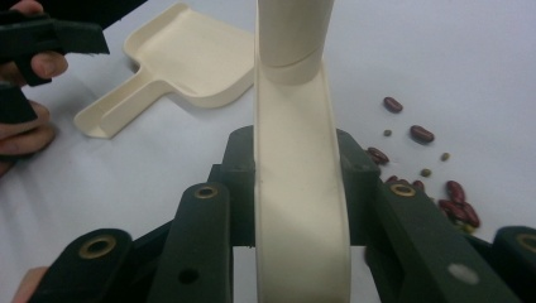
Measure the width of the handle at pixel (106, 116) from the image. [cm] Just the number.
3.2
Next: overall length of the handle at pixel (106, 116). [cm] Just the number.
8.5
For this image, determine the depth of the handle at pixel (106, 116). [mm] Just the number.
235
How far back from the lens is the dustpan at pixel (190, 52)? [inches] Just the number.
11.6
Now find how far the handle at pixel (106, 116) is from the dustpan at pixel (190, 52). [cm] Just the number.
11.1
